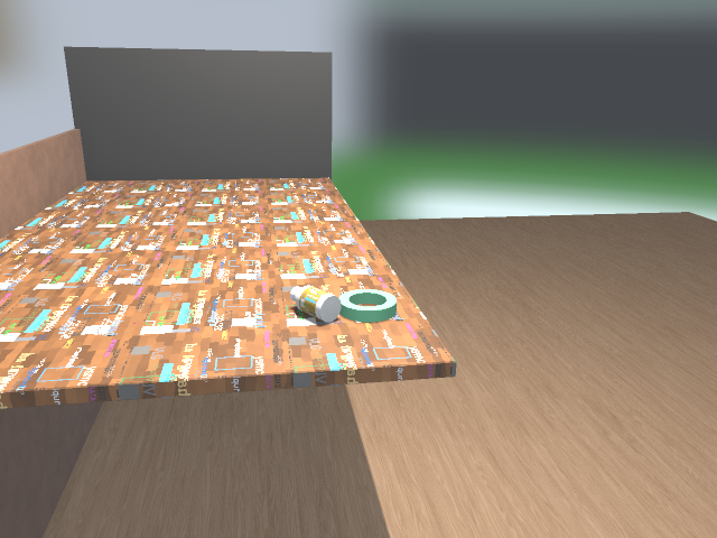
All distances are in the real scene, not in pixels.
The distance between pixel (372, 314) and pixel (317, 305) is 0.106 m.
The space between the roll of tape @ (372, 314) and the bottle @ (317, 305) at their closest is 0.008 m.
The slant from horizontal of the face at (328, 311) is 90 deg.
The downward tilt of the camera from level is 19 deg.
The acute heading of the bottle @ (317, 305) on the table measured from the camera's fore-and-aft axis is 44 deg.
